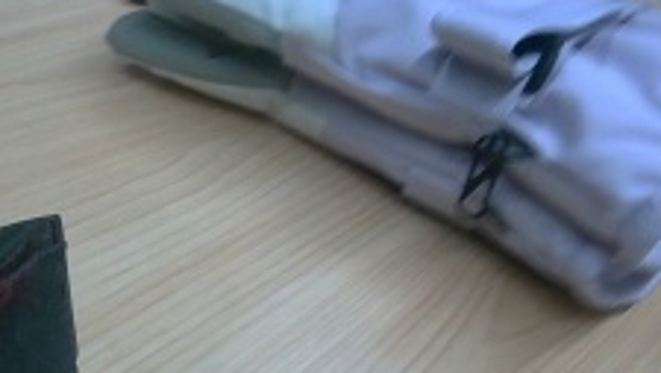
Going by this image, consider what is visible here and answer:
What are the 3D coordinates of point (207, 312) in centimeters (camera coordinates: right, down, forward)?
(-3.4, 3.5, 17.3)

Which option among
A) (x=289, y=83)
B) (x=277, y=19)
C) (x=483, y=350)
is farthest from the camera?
(x=289, y=83)

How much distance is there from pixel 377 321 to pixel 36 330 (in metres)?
0.114

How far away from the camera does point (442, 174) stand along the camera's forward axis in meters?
0.210

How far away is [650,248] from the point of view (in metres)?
0.163

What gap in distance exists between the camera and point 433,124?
7.99 inches

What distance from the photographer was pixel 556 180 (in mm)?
175

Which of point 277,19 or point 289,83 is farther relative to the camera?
point 289,83

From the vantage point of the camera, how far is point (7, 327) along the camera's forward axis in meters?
0.070

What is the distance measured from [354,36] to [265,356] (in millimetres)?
110

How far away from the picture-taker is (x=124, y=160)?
23.2 cm

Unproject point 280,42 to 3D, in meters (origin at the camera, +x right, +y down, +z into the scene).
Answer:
(-0.018, -0.050, 0.227)

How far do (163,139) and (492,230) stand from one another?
128 mm

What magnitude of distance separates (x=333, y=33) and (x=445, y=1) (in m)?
0.038

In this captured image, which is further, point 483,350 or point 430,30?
point 430,30

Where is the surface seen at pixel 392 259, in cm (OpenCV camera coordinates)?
(1.9, 2.3, 19.9)

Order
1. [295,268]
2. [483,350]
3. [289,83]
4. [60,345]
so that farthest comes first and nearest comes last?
[289,83] > [295,268] > [483,350] > [60,345]

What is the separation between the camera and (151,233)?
0.200m

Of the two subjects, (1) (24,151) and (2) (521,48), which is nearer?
(2) (521,48)

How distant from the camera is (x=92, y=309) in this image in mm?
170

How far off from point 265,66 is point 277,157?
0.127 ft

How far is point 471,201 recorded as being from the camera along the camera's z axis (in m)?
0.199

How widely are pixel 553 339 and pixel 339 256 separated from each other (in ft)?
0.219
